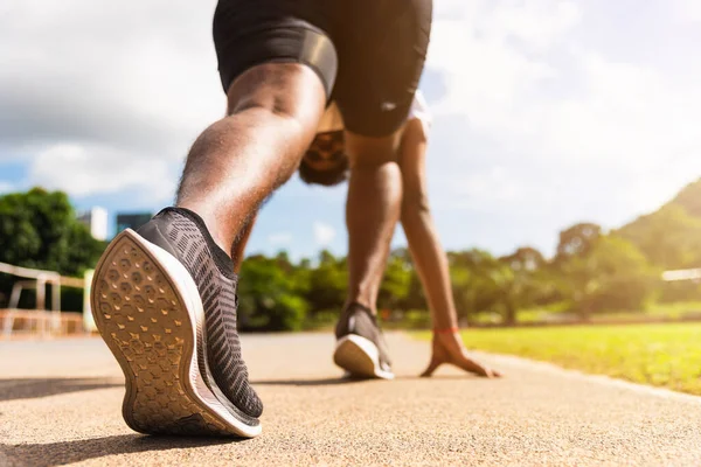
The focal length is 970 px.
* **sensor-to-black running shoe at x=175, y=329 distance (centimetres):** 102.9
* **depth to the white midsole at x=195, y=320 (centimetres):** 103.6
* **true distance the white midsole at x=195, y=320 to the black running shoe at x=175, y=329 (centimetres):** 2.3
